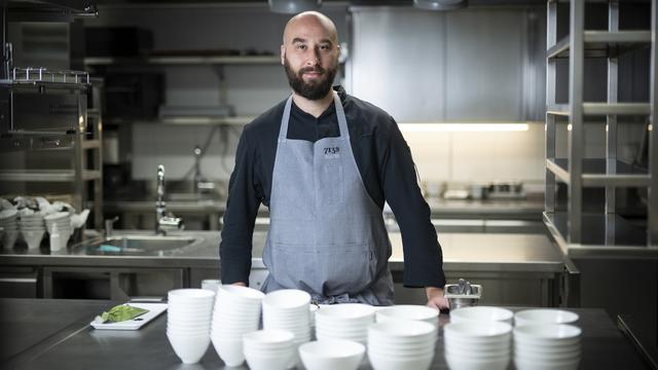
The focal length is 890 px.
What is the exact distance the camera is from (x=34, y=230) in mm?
4625

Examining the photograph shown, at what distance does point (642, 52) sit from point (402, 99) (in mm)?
1743

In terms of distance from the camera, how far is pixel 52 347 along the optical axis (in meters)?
2.62

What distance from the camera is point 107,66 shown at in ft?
22.9

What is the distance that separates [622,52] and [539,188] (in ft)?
14.8

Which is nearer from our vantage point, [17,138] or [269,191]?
[17,138]

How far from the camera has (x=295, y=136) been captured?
11.1 ft

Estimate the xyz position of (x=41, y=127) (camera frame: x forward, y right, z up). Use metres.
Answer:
(3.10, -1.00, 0.20)

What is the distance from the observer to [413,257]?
10.7 ft

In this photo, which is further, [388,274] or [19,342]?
[388,274]

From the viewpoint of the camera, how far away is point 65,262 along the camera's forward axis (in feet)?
14.8

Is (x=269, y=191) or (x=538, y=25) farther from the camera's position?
(x=538, y=25)

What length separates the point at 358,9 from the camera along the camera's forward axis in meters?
6.49

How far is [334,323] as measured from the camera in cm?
233

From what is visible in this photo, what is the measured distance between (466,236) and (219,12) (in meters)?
3.14

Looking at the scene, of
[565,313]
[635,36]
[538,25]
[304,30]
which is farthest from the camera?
[538,25]

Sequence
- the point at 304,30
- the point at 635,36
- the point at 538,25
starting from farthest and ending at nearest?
the point at 538,25, the point at 304,30, the point at 635,36

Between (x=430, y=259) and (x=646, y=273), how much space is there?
1.69m

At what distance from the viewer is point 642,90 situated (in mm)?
6293

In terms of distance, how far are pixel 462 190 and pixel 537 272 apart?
277 cm

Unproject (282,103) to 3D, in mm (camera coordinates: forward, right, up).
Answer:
(3516, -184, 321)

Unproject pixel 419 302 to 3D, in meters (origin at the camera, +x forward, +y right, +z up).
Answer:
(4.27, 0.43, -0.56)

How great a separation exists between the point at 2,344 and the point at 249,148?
115cm
